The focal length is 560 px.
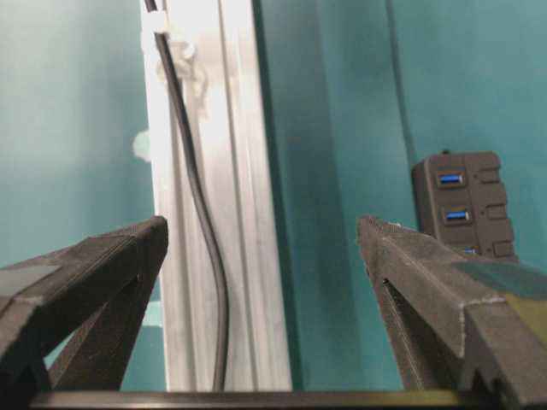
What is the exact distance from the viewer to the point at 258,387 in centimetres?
26.9

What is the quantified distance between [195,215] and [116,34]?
0.398 ft

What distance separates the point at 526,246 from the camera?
0.328m

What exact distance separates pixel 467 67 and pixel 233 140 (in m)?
0.160

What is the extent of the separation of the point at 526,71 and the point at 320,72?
13.3cm

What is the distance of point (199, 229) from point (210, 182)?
2.5 cm

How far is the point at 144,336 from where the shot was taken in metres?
0.291

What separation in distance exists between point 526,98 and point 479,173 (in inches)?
3.03

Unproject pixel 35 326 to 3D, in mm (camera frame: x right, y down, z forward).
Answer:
(-34, 16, 81)

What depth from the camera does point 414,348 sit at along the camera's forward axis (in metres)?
0.123

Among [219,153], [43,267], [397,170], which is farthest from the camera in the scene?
[397,170]

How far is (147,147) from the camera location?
31.0 centimetres

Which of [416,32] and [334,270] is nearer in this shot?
[334,270]

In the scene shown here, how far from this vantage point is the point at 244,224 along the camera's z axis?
0.287 metres

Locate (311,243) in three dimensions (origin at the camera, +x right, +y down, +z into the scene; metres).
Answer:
(0.023, 0.017, 0.311)

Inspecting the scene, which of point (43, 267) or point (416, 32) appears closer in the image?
point (43, 267)

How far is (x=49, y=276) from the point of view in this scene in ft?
0.309

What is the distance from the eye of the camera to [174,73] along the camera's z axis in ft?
0.890

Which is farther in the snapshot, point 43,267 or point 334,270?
point 334,270

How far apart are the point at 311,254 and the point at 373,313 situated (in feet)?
0.154

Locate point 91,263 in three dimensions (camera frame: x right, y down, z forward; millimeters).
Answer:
(-33, 9, 103)

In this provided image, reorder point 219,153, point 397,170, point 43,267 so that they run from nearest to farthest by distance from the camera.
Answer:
point 43,267, point 219,153, point 397,170

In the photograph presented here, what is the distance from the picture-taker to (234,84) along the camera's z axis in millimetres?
301
